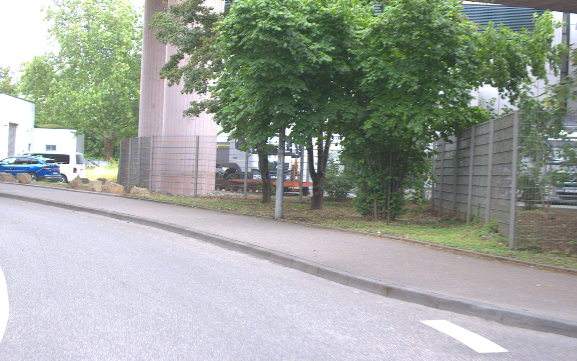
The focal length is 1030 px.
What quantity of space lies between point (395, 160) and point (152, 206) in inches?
299

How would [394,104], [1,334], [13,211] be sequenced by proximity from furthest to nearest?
[13,211] > [394,104] > [1,334]

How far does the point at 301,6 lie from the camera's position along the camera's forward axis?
20195 millimetres

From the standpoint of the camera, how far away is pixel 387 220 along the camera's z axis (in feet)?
76.9

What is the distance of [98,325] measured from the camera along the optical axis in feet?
30.9

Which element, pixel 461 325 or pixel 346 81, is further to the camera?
pixel 346 81

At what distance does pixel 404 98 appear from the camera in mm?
20693

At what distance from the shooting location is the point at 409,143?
74.1 ft

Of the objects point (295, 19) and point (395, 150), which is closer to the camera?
point (295, 19)

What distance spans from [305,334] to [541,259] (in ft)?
21.8

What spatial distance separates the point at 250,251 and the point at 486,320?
7079mm

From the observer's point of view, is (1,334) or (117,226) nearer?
(1,334)

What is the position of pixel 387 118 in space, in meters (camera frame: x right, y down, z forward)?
(2.05, -1.18, 20.95)

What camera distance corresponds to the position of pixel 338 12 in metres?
20.6

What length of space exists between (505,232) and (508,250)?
1.15 meters

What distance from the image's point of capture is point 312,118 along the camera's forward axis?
21686 millimetres

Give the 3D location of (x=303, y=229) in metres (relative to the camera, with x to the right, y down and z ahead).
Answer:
(0.33, 1.05, 20.42)

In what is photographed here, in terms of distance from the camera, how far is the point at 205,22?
96.9ft

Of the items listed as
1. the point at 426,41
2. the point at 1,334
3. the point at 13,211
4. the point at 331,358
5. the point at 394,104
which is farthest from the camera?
the point at 13,211

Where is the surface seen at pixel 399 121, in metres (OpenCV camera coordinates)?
(2.29, -1.11, 20.85)

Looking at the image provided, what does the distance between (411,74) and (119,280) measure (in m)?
9.25

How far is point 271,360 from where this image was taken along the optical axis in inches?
312

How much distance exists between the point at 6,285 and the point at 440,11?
10.6 meters
